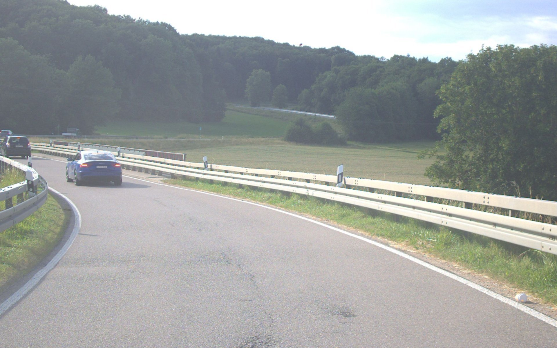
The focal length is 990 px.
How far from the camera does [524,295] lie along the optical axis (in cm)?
1058

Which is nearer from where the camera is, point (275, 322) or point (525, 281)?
point (275, 322)

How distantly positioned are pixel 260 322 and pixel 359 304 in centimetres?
134

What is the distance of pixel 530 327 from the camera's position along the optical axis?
8571 mm

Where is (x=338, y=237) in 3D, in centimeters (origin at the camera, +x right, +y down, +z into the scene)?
(111, 119, 1767)

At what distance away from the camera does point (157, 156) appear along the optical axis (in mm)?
47753

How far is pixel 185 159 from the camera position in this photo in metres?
46.9

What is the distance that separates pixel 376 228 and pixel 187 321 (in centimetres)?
981

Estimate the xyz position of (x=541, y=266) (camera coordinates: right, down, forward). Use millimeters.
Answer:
(3129, 1133, 11738)

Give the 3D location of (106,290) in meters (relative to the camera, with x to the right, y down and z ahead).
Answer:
(-1.97, 1.37, 11.46)

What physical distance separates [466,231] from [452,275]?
2.48 m

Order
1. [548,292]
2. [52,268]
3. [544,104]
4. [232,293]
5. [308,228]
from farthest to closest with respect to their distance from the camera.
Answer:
1. [544,104]
2. [308,228]
3. [52,268]
4. [232,293]
5. [548,292]

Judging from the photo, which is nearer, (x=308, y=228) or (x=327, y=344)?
(x=327, y=344)

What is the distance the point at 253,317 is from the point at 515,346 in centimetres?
266

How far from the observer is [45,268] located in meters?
14.0

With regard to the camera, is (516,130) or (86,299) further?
(516,130)

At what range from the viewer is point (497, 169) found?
54.3 m

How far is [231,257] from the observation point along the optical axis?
14.7 meters

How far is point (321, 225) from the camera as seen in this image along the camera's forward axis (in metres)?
20.6

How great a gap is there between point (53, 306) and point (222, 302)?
1.74m

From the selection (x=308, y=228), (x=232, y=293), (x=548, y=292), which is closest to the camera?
(x=548, y=292)

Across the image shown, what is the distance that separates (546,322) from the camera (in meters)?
8.82

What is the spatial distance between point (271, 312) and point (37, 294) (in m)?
3.16
